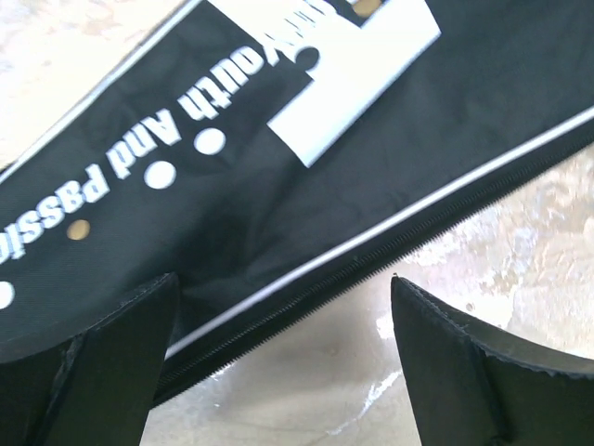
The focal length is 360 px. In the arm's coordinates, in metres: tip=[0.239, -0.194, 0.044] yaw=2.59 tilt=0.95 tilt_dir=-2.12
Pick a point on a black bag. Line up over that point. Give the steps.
Black bag: at (264, 155)
Spot straight below the gripper: (284, 284)
Offset right in the picture ≈ -0.009 m
Offset up in the picture ≈ 0.059 m
Picture right, in the arm's axes = (cos(yaw), sin(yaw)) = (cos(2.59), sin(2.59)) = (-0.852, 0.524)
Picture up, in the arm's axes = (-sin(yaw), cos(yaw)) = (-0.524, -0.852)
Move = offset right * picture right + offset up * picture up = -0.009 * (-0.852, 0.524) + 0.059 * (-0.524, -0.852) = (-0.023, -0.055) m
New position = tip + move = (0.239, -0.194) + (-0.023, -0.055) = (0.216, -0.249) m
Distance to move = sqrt((-0.023)^2 + (-0.055)^2) = 0.060 m
Lined up already (within 0.02 m)? 0.060 >= 0.02, so no
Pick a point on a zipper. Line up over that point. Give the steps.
Zipper: at (187, 373)
Spot straight below the gripper: (284, 284)
Offset right in the picture ≈ -0.041 m
Offset up in the picture ≈ -0.037 m
Picture right, in the arm's axes = (cos(yaw), sin(yaw)) = (cos(2.59), sin(2.59)) = (-0.852, 0.524)
Picture up, in the arm's axes = (-sin(yaw), cos(yaw)) = (-0.524, -0.852)
Move = offset right * picture right + offset up * picture up = -0.041 * (-0.852, 0.524) + (-0.037) * (-0.524, -0.852) = (0.054, 0.010) m
New position = tip + move = (0.239, -0.194) + (0.054, 0.010) = (0.293, -0.184) m
Distance to move = sqrt(0.054^2 + 0.010^2) = 0.055 m
Lined up already (within 0.02 m)? 0.055 >= 0.02, so no
